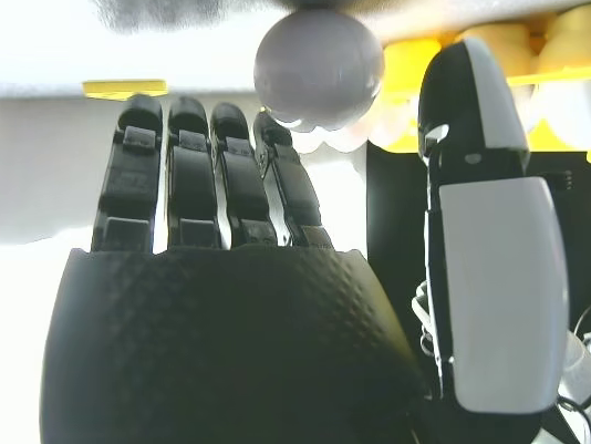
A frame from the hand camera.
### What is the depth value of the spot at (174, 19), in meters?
The camera is 0.130 meters from the spot at (174, 19).

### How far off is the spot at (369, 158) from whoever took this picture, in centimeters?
The spot at (369, 158) sits about 53.0 centimeters away.

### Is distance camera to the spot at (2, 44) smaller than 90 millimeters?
no

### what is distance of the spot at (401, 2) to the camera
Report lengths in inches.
About 4.7 inches.

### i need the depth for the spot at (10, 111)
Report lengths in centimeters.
About 30.4 centimeters.

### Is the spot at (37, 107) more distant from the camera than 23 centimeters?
yes

